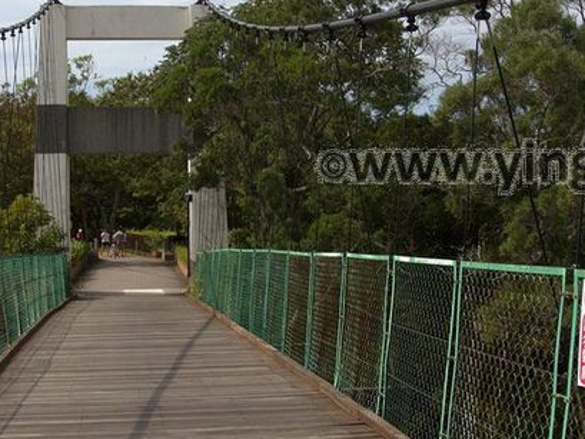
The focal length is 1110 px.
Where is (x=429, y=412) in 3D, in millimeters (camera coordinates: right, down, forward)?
(680, 963, 5709)

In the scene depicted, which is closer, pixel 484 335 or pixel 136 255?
pixel 484 335

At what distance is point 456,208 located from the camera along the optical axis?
1654 centimetres

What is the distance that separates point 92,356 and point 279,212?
33.7ft

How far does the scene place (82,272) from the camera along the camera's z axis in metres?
32.4

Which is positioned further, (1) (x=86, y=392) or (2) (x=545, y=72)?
(2) (x=545, y=72)

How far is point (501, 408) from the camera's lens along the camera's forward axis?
189 inches

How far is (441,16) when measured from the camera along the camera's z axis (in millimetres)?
24714

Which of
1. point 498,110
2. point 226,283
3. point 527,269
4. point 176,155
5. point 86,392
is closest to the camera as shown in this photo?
point 527,269

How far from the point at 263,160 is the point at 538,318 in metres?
16.6

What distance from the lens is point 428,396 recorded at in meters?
5.64

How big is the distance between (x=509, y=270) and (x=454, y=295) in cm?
79

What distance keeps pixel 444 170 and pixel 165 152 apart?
10748mm

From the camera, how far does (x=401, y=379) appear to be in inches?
240

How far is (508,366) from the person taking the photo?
4.64m

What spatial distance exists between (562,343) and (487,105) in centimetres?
1371

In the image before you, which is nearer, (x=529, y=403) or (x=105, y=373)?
(x=529, y=403)

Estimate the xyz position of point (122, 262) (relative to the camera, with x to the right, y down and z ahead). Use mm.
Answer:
(-6441, 1625, 41718)

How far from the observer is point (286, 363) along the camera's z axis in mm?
8403

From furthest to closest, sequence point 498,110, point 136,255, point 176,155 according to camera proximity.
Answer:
point 136,255 → point 176,155 → point 498,110

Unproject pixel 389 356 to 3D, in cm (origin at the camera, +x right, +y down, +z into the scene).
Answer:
(52, 74, 616)

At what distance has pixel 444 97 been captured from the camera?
59.7 ft

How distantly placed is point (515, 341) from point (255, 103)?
16.9 metres
